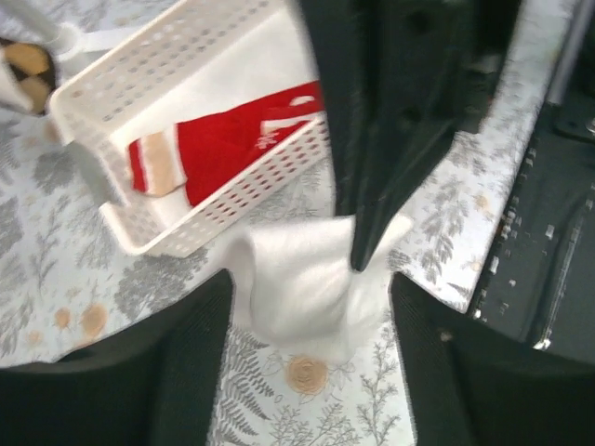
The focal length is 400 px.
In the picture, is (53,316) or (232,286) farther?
(53,316)

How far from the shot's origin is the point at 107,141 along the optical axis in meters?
0.469

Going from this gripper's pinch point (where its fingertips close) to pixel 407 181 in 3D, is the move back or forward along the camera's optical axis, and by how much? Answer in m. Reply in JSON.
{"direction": "forward", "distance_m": 0.028}

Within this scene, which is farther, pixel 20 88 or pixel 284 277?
pixel 20 88

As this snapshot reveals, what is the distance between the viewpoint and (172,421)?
8.9 cm

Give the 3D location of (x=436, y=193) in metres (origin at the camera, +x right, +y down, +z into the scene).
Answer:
(0.139, -0.029, 0.390)

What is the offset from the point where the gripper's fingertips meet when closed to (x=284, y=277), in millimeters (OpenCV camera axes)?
(-11, 1, 12)

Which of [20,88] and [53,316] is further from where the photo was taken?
[53,316]

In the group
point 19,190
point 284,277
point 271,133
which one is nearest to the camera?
point 284,277

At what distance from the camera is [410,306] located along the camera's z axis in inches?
4.61

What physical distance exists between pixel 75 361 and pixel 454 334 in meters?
0.075

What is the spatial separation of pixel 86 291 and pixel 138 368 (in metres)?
0.431

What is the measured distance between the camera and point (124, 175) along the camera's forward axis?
1.459ft

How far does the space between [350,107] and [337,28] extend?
1.08 inches

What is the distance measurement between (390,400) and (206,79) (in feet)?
1.324

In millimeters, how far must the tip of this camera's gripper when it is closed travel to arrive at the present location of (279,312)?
25

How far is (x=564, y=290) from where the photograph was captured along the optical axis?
0.340 metres

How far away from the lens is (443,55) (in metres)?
0.109

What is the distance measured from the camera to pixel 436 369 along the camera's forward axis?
93mm

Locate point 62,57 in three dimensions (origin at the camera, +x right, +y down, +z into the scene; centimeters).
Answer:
(-29.0, -20.6, 51.0)

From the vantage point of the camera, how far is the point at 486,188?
38.0 cm

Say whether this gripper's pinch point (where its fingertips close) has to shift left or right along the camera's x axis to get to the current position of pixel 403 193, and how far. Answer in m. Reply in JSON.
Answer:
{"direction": "right", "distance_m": 0.042}

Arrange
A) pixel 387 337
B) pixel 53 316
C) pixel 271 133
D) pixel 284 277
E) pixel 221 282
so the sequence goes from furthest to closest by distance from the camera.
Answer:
1. pixel 53 316
2. pixel 271 133
3. pixel 387 337
4. pixel 284 277
5. pixel 221 282

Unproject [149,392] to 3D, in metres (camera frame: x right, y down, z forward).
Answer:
(-0.028, 0.032, 0.077)

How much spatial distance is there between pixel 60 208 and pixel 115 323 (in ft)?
0.525

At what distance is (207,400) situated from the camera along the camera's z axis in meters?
0.116

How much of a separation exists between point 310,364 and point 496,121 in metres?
0.305
